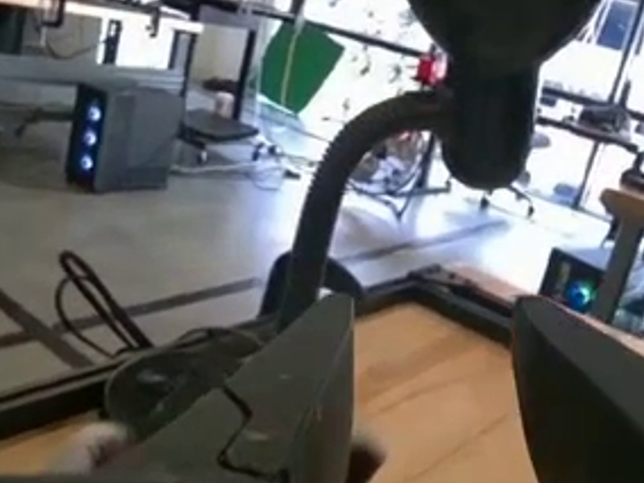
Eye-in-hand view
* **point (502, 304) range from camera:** 0.79 meters
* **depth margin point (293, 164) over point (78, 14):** 1.14 meters
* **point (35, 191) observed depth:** 3.30 meters
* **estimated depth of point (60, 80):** 3.33 meters
